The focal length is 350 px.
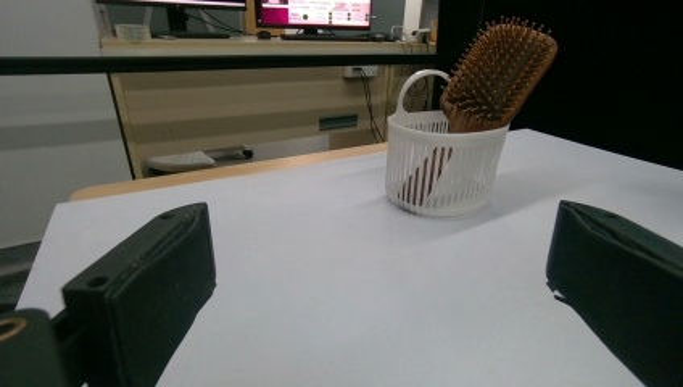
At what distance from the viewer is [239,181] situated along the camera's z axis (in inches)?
17.69

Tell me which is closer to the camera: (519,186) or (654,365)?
(654,365)

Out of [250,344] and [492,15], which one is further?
[492,15]

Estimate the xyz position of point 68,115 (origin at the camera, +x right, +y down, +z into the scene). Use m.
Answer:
(-0.902, -0.259, 1.142)

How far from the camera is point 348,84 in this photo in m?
1.645

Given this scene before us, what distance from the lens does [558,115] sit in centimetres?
111.4

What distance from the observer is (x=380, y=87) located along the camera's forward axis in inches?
68.14

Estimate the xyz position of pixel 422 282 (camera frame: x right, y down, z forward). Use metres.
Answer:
(0.064, 0.071, 0.277)

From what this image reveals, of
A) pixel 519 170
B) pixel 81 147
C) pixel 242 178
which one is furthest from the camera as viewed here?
pixel 81 147

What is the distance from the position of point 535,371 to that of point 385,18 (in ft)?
10.996

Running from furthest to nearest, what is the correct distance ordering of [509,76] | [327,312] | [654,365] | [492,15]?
[492,15] → [509,76] → [327,312] → [654,365]

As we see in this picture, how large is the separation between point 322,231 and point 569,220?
27.3 cm

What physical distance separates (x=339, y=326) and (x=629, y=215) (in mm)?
367

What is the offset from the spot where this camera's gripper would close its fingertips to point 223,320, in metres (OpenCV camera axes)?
(-0.090, 0.078, 0.122)

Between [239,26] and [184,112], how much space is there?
0.801 metres

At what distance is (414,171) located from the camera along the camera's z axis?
356mm

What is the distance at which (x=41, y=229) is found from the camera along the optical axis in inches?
47.79

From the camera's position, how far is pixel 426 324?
0.237 metres

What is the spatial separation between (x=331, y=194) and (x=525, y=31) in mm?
271

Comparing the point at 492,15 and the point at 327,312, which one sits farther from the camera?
the point at 492,15

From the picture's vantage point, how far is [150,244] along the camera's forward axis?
69 millimetres

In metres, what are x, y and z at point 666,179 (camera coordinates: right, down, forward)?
(0.456, -0.020, 0.489)

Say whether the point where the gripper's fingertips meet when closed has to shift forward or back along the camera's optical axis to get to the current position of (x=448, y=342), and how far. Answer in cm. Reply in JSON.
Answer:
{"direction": "forward", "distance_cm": 11.1}

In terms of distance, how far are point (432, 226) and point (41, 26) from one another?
129.2 centimetres

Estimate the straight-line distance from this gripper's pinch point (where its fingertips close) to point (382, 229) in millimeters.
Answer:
239

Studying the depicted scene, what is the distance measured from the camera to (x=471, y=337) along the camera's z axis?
228mm

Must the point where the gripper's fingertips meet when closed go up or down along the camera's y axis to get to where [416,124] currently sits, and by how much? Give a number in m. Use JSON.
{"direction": "up", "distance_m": 0.089}
